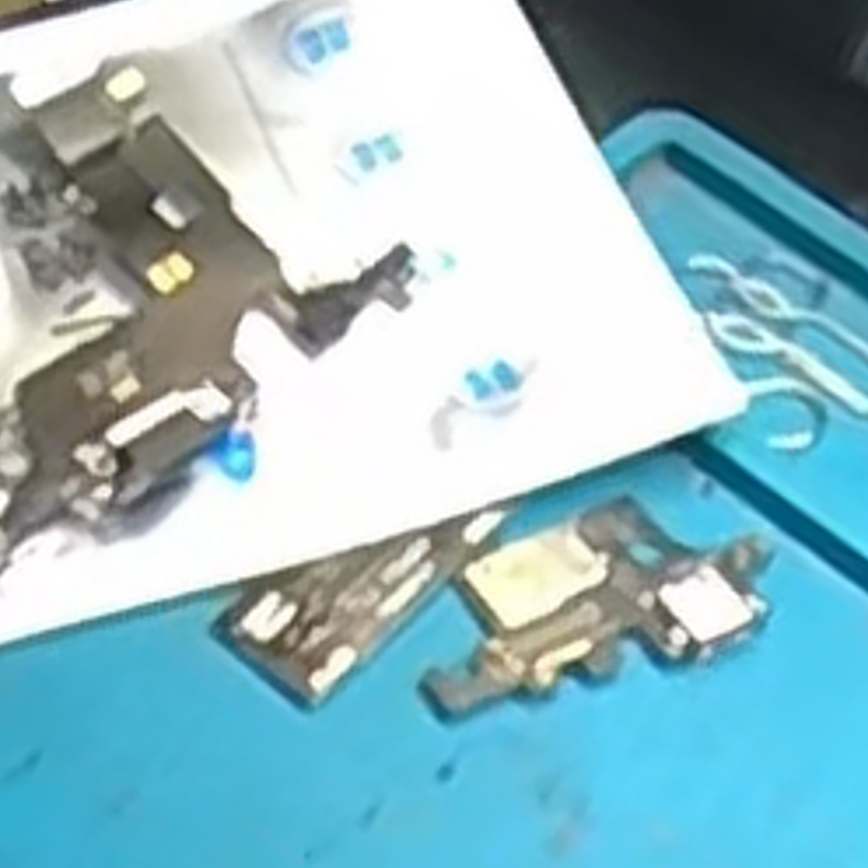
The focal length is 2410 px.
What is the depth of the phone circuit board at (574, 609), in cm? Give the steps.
Edges: (420, 687), (766, 602)
Real size ≈ 4.0 cm
Size in the image = √((766 - 420)² + (687 - 602)²) = 356 px
Depth = focal length · real size / size in the image = 2410 · 4.0 / 356 = 27.1 cm
